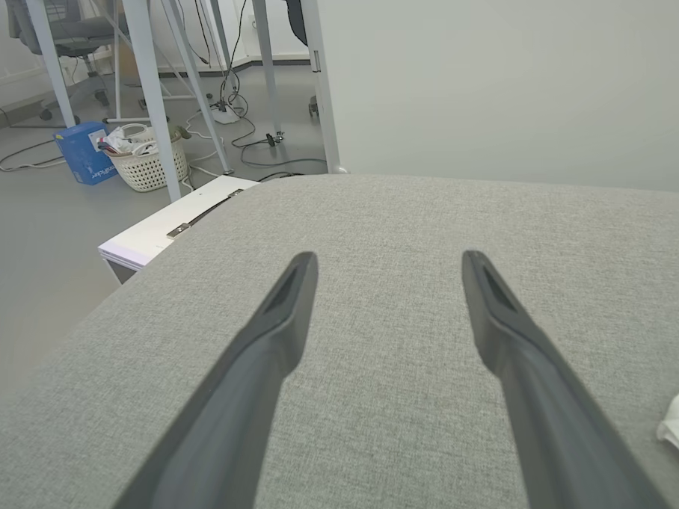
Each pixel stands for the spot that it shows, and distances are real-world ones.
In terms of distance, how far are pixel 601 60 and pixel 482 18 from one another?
0.169m

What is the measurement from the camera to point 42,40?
124.9cm

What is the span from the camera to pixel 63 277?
100.9 cm

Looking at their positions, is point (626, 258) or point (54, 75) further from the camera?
point (54, 75)

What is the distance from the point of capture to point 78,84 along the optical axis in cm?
220.7

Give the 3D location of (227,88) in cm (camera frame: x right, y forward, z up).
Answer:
(-71.5, 236.9, 107.2)

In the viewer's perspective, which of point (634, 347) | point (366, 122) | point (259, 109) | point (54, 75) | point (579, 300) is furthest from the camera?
point (259, 109)

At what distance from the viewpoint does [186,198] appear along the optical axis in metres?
0.859

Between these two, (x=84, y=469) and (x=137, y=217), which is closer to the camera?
(x=84, y=469)

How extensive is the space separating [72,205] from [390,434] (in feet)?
5.059

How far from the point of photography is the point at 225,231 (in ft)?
1.218

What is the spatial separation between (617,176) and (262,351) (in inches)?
25.27

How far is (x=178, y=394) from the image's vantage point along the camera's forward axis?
0.729 feet

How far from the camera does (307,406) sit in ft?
0.660

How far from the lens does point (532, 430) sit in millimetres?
60

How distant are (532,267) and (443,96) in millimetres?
402

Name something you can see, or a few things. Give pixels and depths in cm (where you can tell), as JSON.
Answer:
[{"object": "blue box", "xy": [82, 150], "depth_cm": 136.0}, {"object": "basket", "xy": [150, 157]}]

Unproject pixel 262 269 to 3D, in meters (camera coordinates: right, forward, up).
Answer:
(-0.061, 0.302, -0.012)
